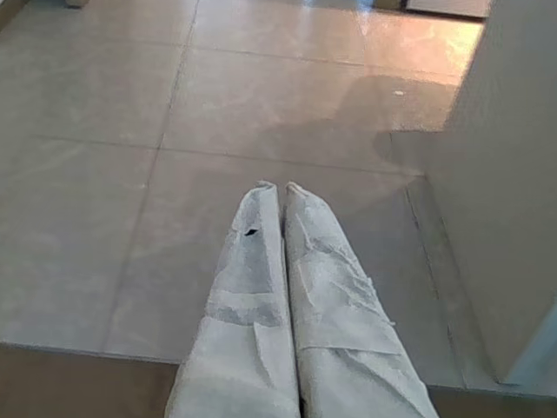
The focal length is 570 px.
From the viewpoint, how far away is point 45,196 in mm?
1186

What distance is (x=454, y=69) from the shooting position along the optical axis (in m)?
1.986

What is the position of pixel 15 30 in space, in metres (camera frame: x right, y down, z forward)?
(-0.861, -0.582, 1.792)

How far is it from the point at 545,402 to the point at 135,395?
0.686 meters

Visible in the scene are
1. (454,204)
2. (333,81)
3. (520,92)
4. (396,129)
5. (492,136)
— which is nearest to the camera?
(520,92)

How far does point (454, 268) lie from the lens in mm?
1213

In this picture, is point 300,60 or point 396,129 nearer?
point 396,129

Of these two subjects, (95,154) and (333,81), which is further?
(333,81)

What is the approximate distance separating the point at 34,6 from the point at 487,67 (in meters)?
1.564

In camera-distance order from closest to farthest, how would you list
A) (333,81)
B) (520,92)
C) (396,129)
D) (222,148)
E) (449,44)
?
(520,92)
(222,148)
(396,129)
(333,81)
(449,44)

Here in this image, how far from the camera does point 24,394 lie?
0.835 metres

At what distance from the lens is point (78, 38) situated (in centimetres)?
181.1

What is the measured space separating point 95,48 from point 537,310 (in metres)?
1.471

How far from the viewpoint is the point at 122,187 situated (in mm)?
1252

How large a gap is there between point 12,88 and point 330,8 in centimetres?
131.5

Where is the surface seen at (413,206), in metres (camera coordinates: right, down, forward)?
(0.311, -0.004, 1.359)

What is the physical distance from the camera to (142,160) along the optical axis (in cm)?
134.5

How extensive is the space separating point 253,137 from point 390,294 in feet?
1.914

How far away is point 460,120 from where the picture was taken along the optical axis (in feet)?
4.218

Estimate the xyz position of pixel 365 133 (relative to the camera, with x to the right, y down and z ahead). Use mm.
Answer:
(232, -204, 1585)

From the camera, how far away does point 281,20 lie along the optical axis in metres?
2.150

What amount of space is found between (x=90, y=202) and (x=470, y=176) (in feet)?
2.623

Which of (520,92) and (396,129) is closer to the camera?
(520,92)
